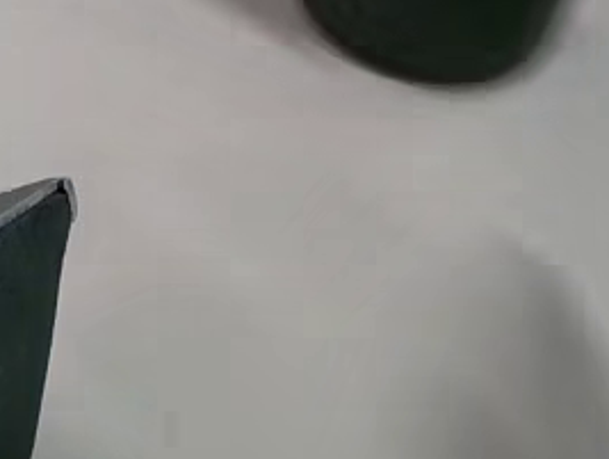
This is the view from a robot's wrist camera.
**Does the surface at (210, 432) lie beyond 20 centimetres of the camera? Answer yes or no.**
No

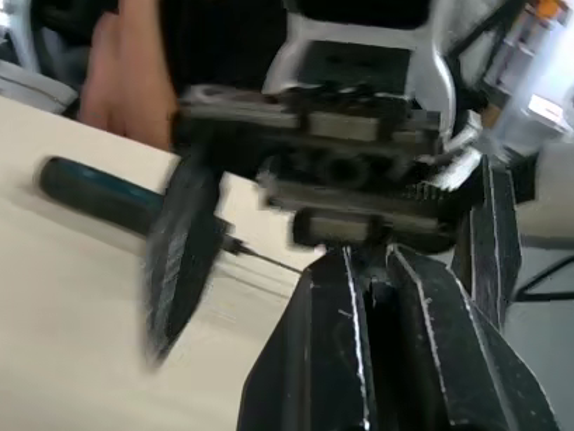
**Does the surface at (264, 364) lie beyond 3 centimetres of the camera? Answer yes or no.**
Yes

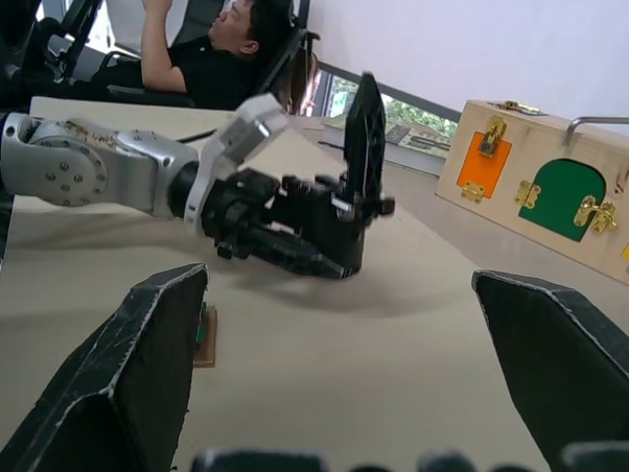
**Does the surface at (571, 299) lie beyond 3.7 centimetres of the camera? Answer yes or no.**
Yes

